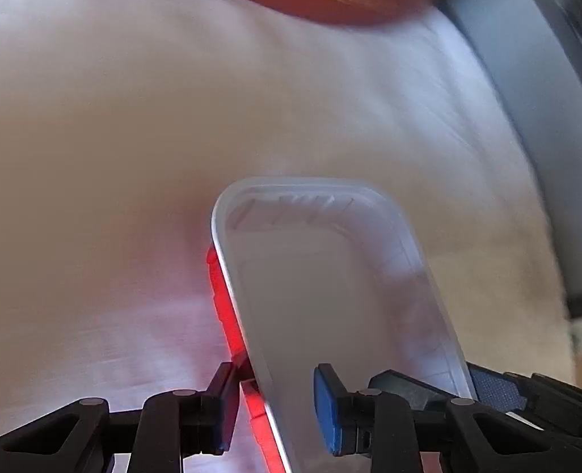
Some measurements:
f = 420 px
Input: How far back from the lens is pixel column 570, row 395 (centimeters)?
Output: That's 18.2 centimeters.
